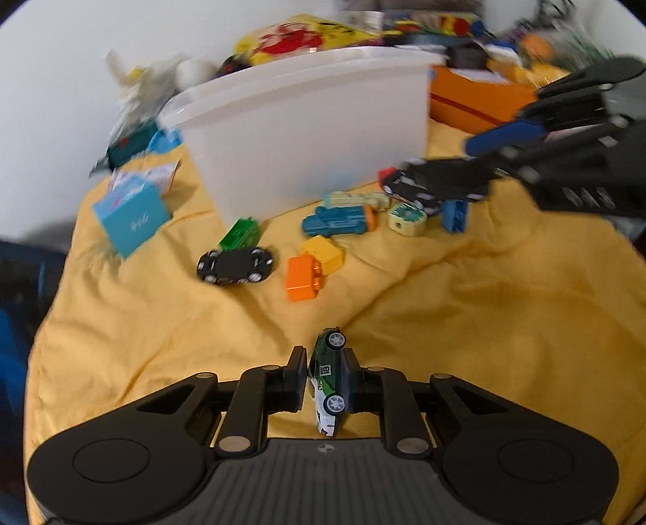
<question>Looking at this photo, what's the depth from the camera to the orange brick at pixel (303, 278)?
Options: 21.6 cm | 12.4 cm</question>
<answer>21.6 cm</answer>
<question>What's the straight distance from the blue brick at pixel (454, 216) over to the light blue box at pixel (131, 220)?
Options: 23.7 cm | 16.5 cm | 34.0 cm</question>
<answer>34.0 cm</answer>
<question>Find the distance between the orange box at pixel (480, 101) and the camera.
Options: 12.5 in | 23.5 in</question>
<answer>12.5 in</answer>
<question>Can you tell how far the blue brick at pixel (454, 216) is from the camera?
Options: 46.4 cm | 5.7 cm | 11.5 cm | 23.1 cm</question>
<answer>23.1 cm</answer>
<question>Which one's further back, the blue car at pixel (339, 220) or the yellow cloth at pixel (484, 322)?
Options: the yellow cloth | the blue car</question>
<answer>the blue car</answer>
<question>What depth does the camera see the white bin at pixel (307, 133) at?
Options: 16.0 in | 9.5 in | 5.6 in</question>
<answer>9.5 in</answer>
